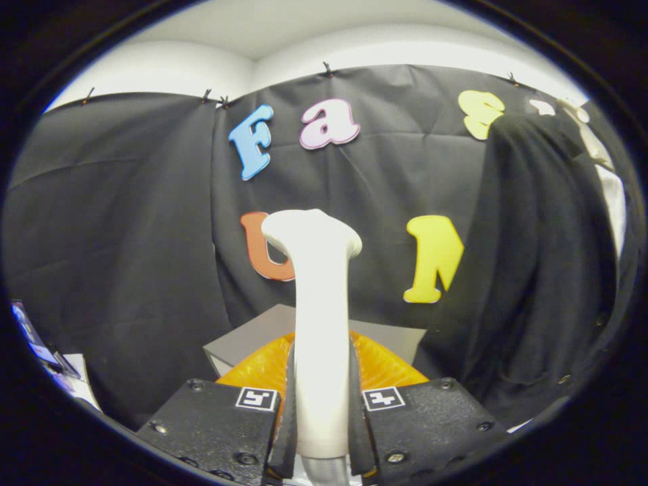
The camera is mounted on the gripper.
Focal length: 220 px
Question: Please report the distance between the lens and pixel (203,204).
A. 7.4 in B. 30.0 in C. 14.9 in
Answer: B

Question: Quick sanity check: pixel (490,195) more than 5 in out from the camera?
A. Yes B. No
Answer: A

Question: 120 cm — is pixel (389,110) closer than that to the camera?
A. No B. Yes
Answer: B

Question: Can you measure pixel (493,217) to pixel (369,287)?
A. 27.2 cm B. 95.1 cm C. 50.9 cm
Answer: C

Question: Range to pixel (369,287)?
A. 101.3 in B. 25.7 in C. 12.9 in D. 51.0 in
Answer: B

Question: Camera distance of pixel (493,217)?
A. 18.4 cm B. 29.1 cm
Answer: A

